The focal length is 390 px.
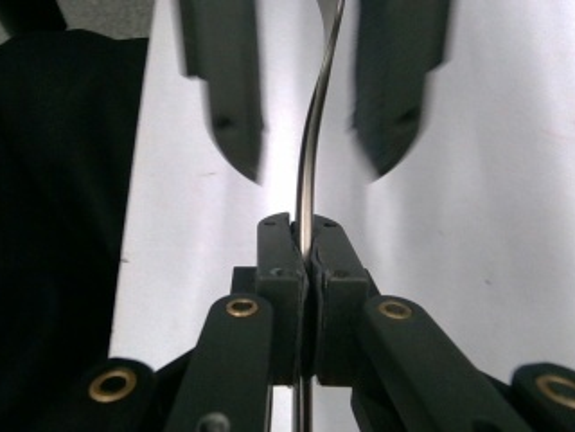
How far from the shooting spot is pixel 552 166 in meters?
0.154

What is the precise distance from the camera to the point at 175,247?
14.1 centimetres

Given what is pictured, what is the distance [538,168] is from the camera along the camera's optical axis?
0.504ft

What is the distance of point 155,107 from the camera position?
15.9 centimetres

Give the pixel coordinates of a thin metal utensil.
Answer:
(311, 117)

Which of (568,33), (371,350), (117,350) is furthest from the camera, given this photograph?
(568,33)

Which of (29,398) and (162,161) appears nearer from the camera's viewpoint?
(162,161)

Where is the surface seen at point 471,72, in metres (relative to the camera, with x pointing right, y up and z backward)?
(0.075, 0.058, -0.165)

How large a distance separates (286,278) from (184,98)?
0.114m

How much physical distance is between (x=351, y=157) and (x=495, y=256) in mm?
62

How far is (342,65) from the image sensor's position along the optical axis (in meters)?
0.167

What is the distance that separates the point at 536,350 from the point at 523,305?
15mm

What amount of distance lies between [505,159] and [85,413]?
0.520 feet

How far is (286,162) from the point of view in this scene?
150 mm

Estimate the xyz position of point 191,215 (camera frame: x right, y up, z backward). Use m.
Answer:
(-0.036, 0.000, -0.145)

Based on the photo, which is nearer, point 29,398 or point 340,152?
point 340,152

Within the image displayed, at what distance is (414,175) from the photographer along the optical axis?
0.151m

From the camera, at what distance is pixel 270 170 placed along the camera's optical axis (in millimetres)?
151
